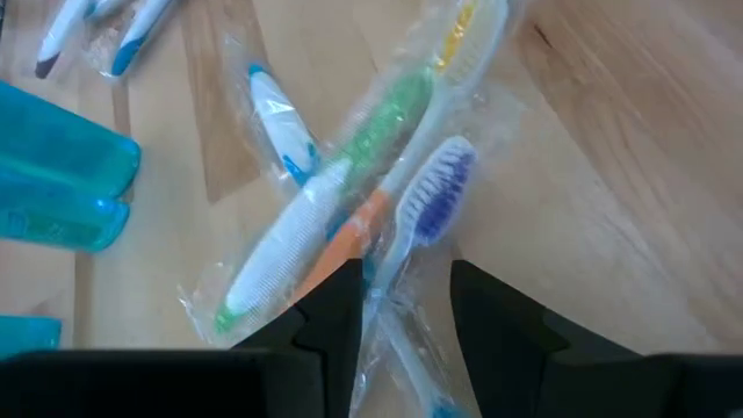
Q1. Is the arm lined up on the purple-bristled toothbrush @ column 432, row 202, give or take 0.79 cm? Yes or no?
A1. no

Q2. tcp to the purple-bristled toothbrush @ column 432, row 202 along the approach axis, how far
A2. 0.013 m

